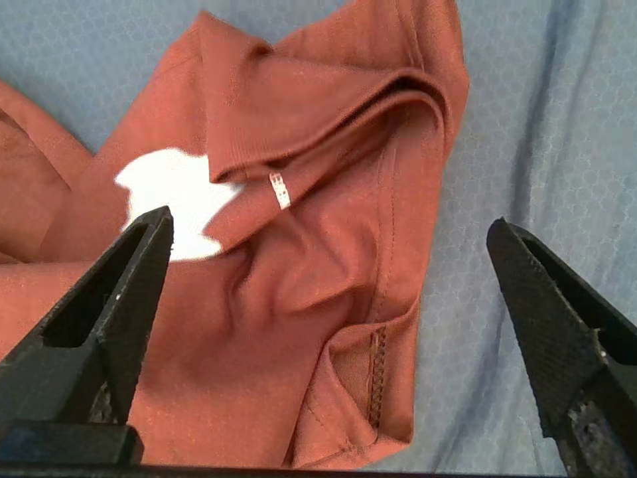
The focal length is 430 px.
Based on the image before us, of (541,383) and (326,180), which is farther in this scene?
(326,180)

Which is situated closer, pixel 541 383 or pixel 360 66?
pixel 541 383

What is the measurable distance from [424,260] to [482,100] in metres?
0.09

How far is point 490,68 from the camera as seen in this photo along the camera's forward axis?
0.23m

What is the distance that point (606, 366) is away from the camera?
7.6cm

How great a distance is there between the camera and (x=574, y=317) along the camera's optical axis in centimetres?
8.5

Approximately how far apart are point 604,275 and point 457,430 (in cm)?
10.7

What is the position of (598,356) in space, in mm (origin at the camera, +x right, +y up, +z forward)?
(49, -21, 78)

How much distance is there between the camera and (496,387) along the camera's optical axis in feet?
0.73

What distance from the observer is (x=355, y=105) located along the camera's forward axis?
0.581ft

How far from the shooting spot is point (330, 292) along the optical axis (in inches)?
8.02

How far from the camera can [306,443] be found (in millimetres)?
207

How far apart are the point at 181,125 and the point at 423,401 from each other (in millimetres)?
192

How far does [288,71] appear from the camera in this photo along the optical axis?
198 mm

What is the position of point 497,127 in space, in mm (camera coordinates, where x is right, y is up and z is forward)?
(92, 58, 225)

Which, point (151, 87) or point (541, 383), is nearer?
point (541, 383)

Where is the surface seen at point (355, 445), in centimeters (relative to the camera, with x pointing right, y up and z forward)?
(1.7, -10.0, 20.6)

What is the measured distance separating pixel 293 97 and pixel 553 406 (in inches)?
6.15

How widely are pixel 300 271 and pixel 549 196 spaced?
13.1 cm

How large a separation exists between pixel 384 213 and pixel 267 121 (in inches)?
2.65

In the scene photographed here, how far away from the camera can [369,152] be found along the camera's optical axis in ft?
0.66
